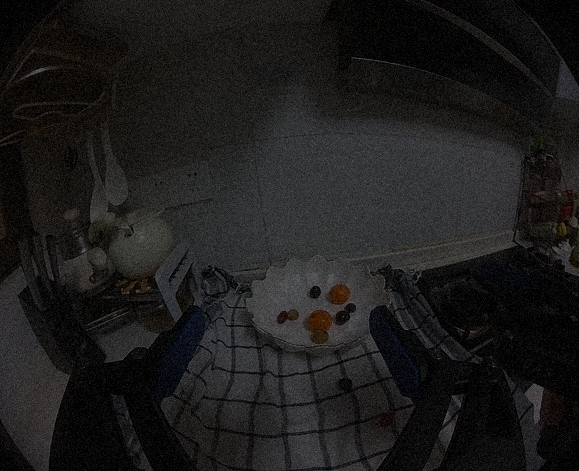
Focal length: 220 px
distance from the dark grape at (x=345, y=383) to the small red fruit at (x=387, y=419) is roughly 94mm
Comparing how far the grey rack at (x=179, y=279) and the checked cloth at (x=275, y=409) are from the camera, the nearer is the checked cloth.
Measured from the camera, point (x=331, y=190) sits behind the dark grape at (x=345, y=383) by 213mm.
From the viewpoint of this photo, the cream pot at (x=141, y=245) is 369mm away.
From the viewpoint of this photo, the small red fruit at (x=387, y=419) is 214mm away.
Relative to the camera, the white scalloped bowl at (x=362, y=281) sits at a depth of 485mm.
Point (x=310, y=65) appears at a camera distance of 371mm.
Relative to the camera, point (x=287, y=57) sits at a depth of 360mm.
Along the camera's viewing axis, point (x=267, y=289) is 483mm out.
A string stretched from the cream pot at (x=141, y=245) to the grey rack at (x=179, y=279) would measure 105mm.
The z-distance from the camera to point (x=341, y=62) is 328mm.
